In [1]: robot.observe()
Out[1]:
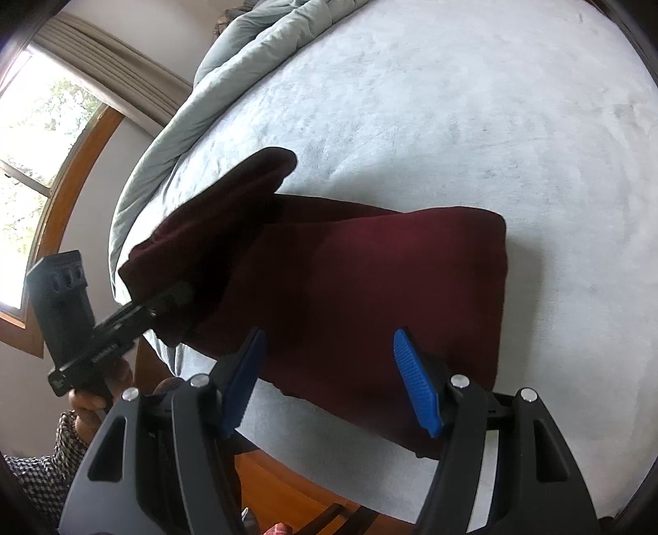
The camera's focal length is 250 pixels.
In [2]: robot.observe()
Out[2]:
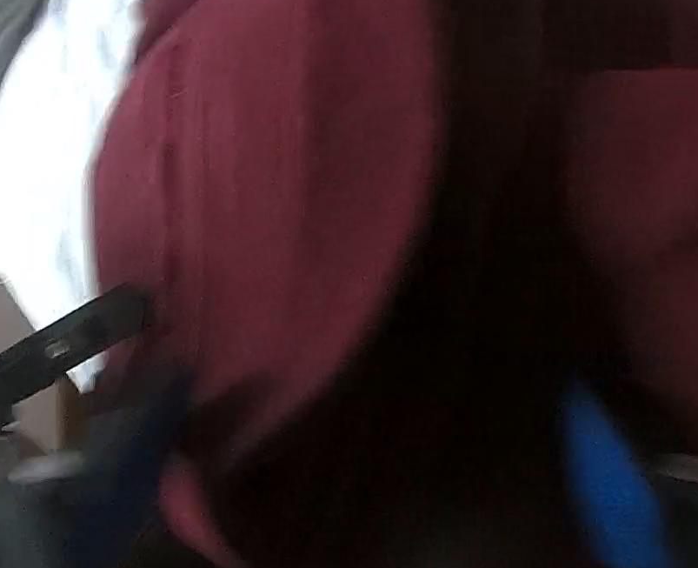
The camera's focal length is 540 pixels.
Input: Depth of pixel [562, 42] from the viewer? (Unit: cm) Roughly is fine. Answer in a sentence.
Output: Pixel [562, 42] appears at a camera distance of 12 cm.
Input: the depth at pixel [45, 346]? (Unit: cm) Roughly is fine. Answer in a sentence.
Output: The distance from the camera to pixel [45, 346] is 16 cm.
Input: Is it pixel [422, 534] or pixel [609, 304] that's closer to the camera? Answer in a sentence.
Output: In the comparison between pixel [422, 534] and pixel [609, 304], the closer to the camera is pixel [609, 304].
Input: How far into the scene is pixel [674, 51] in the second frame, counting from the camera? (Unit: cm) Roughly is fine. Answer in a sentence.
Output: The picture puts pixel [674, 51] in the second frame at a depth of 11 cm.
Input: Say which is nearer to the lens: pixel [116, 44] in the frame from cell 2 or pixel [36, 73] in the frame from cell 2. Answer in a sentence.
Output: Of pixel [116, 44] in the frame from cell 2 and pixel [36, 73] in the frame from cell 2, the camera is closer to pixel [116, 44] in the frame from cell 2.
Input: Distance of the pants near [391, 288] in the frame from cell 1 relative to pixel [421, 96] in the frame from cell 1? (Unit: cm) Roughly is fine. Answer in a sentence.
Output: The real-world distance between pixel [421, 96] in the frame from cell 1 and the pants near [391, 288] in the frame from cell 1 is approximately 26 cm.
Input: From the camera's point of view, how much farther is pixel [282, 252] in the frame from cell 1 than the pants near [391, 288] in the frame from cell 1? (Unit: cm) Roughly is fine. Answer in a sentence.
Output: Behind the pants near [391, 288] in the frame from cell 1, at a greater camera distance, sits pixel [282, 252] in the frame from cell 1, by 5 cm.
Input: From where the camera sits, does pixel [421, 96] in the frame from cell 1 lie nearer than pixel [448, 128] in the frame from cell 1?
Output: no
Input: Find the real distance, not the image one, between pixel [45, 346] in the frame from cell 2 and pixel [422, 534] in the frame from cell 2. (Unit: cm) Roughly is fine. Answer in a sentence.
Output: Pixel [45, 346] in the frame from cell 2 and pixel [422, 534] in the frame from cell 2 sit about 13 cm from each other.
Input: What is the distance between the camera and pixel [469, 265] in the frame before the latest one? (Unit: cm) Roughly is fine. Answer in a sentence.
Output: Seen from the camera, pixel [469, 265] in the frame before the latest one lies at a depth of 12 cm.
